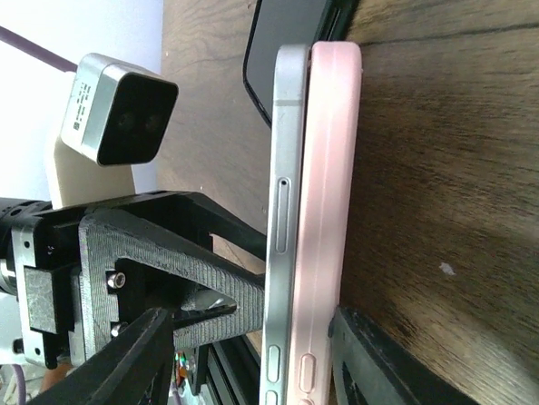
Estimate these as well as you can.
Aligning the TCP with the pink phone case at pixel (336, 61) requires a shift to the right.
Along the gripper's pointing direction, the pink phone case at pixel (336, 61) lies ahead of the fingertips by 15 mm.
